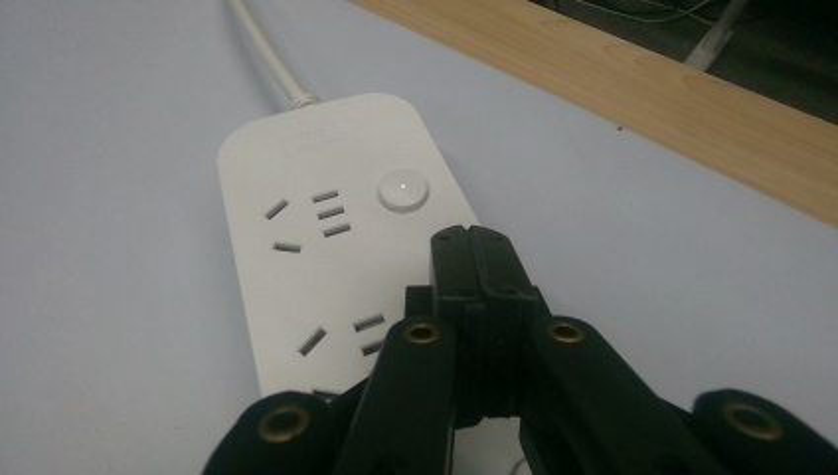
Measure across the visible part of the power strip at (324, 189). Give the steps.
Real size ~ 6.7 cm
Edges: (226, 208), (446, 166)
Apparent size = sqrt((446 - 226)**2 + (208 - 166)**2) = 224 px
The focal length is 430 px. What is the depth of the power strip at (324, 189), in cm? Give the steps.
Depth = focal length * real size / apparent size = 430 * 6.7 / 224 = 12.9 cm
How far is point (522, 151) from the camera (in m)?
0.18
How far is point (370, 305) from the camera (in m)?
0.11
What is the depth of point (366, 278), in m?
0.11
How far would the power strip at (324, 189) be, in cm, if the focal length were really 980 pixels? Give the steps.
Depth = focal length * real size / apparent size = 980 * 6.7 / 224 = 29.3 cm
